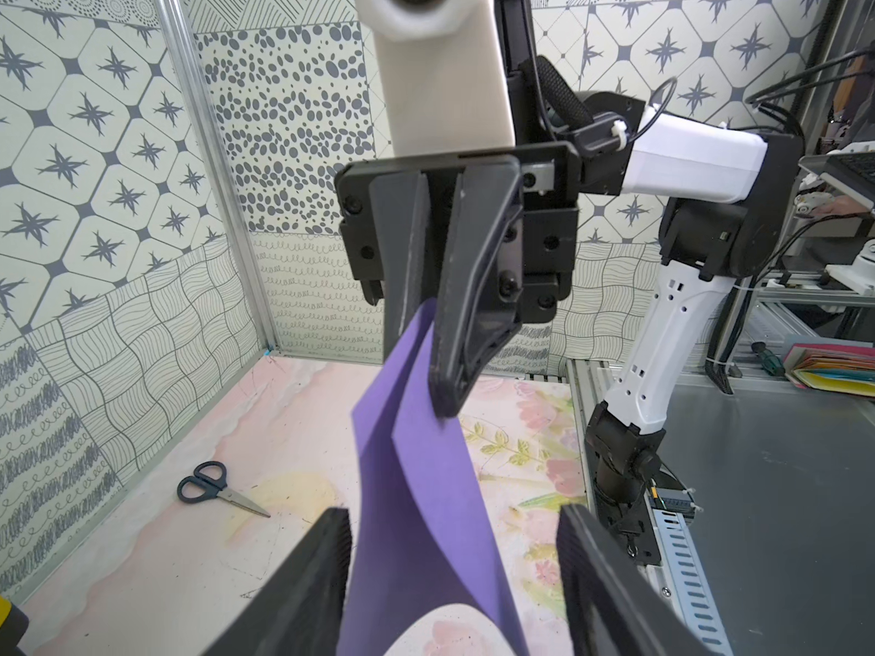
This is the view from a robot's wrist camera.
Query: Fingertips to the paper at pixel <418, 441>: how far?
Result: Distance is 1.1 in.
